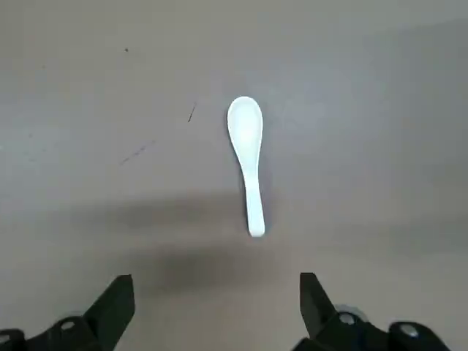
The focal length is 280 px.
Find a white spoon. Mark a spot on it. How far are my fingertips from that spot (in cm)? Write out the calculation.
Where the fingertips would meet: at (219, 275), depth: about 15.6 cm
White spoon: at (244, 112), depth: about 29.3 cm
Ahead = object depth - fingertip depth = 29.3 - 15.6 = 13.7 cm
Right of the fingertips: about 1.8 cm
Down from the fingertips: about -12.1 cm
Total distance = sqrt(ahead^2 + right^2 + down^2) = sqrt(13.7^2 + 1.8^2 + (-12.1)^2) = 18.4 cm
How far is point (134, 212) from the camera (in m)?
0.31
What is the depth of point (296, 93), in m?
0.30
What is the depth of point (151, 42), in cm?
30.1
